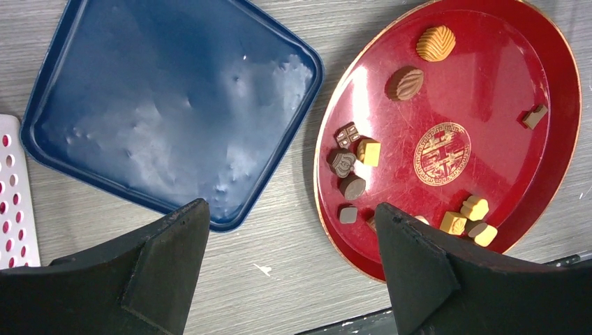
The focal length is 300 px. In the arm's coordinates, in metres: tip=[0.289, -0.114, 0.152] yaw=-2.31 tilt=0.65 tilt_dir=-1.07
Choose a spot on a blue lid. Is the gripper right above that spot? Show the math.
Blue lid: pixel (177, 85)
Where the gripper would land: (257, 150)
Offset right in the picture ~ -0.064 m
Offset up in the picture ~ 0.058 m
Picture right, in the arm's axes = (cos(yaw), sin(yaw)) = (cos(-2.31), sin(-2.31)) = (-0.674, -0.739)
Picture up, in the arm's axes = (-sin(yaw), cos(yaw)) = (0.739, -0.674)
Move = offset right * picture right + offset up * picture up = -0.064 * (-0.674, -0.739) + 0.058 * (0.739, -0.674) = (0.086, 0.008) m
New position = tip + move = (0.289, -0.114) + (0.086, 0.008) = (0.375, -0.106) m
Length of the move = sqrt(0.086**2 + 0.008**2) = 0.086 m
Lined up (within 0.02 m)? 0.086 >= 0.02, so no
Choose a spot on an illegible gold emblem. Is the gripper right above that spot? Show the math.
Illegible gold emblem: pixel (442, 150)
Where the gripper would land: (257, 150)
Offset right in the picture ~ 0.198 m
Offset up in the picture ~ -0.009 m
Picture right, in the arm's axes = (cos(yaw), sin(yaw)) = (cos(-2.31), sin(-2.31)) = (-0.674, -0.739)
Picture up, in the arm's axes = (-sin(yaw), cos(yaw)) = (0.739, -0.674)
Move = offset right * picture right + offset up * picture up = 0.198 * (-0.674, -0.739) + (-0.009) * (0.739, -0.674) = (-0.140, -0.140) m
New position = tip + move = (0.289, -0.114) + (-0.140, -0.140) = (0.149, -0.254) m
Length of the move = sqrt((-0.140)**2 + (-0.140)**2) = 0.198 m
Lined up (within 0.02 m)? 0.198 >= 0.02, so no
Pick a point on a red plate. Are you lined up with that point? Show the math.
Red plate: pixel (506, 72)
Where the gripper would land: (257, 150)
Offset right in the picture ~ 0.260 m
Offset up in the picture ~ 0.071 m
Picture right, in the arm's axes = (cos(yaw), sin(yaw)) = (cos(-2.31), sin(-2.31)) = (-0.674, -0.739)
Picture up, in the arm's axes = (-sin(yaw), cos(yaw)) = (0.739, -0.674)
Move = offset right * picture right + offset up * picture up = 0.260 * (-0.674, -0.739) + 0.071 * (0.739, -0.674) = (-0.123, -0.240) m
New position = tip + move = (0.289, -0.114) + (-0.123, -0.240) = (0.166, -0.354) m
Length of the move = sqrt((-0.123)**2 + (-0.240)**2) = 0.270 m
Lined up (within 0.02 m)? 0.270 >= 0.02, so no
